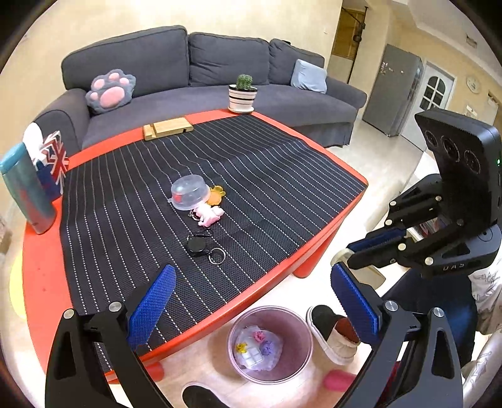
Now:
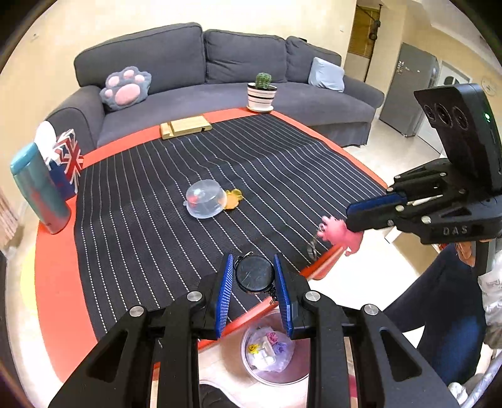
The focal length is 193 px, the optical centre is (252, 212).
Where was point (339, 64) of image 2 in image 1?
[322, 66]
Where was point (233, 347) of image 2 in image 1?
[221, 347]
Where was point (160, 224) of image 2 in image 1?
[142, 221]
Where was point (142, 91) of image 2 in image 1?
[127, 94]
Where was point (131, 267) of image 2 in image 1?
[115, 264]
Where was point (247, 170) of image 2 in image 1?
[226, 168]
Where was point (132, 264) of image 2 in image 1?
[116, 261]
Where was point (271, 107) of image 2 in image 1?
[252, 108]
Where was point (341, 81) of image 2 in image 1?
[324, 82]
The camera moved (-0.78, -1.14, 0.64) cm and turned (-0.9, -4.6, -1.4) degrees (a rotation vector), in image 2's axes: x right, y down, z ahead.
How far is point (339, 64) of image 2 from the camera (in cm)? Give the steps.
In image 1: (322, 66)
Lens distortion: too large to triangulate
Depth ≈ 132.6 cm
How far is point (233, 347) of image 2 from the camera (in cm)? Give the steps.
In image 1: (221, 347)
Lens distortion: too large to triangulate
Depth ≈ 51.3 cm
